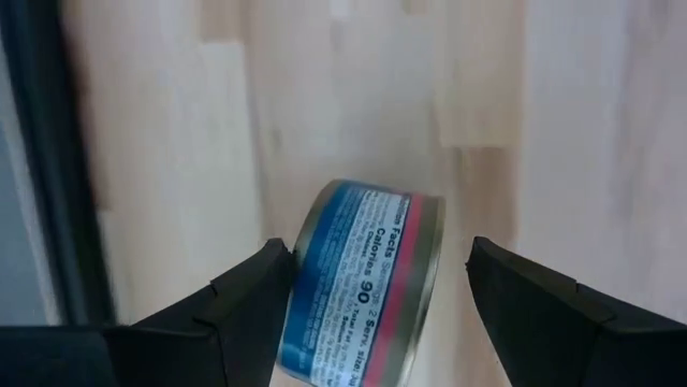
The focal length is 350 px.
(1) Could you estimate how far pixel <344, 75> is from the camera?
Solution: 16.5 cm
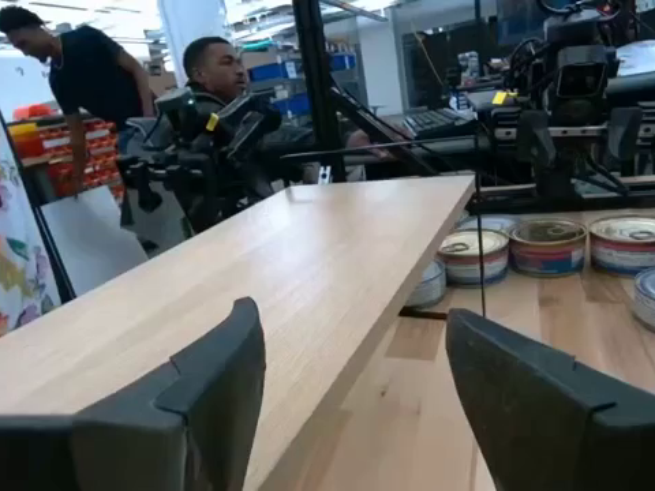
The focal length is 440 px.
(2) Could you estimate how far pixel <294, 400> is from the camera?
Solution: 16.3 cm
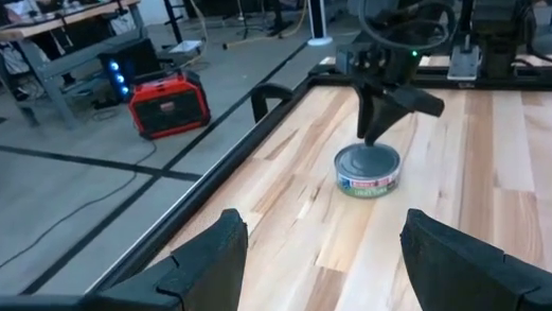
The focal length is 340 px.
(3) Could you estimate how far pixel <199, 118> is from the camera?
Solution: 272.4 cm
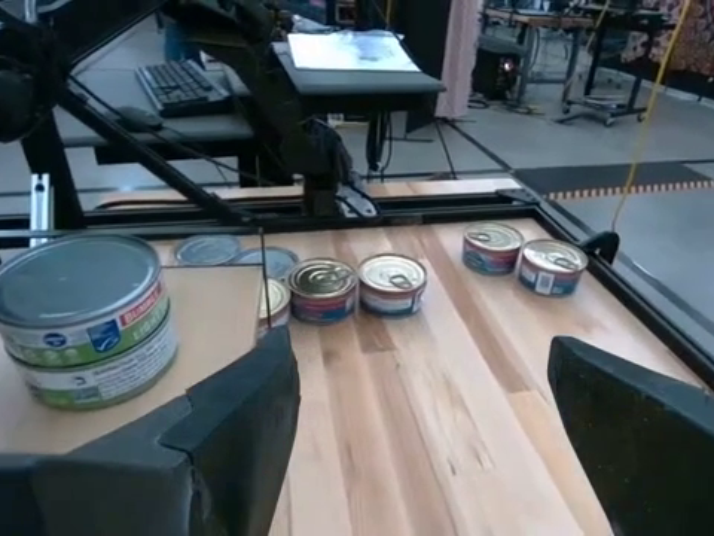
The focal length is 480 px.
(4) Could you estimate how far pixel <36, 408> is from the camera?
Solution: 28.0 cm
